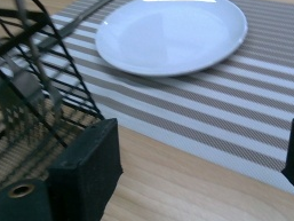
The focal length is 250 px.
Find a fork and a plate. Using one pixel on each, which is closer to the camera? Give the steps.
Fork: pixel (26, 85), depth ≈ 19.5 cm
Plate: pixel (171, 31), depth ≈ 34.6 cm
Depths: 19.5 < 34.6
Answer: fork
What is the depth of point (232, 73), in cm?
28.6
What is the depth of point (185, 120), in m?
0.249
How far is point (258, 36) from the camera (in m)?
0.328
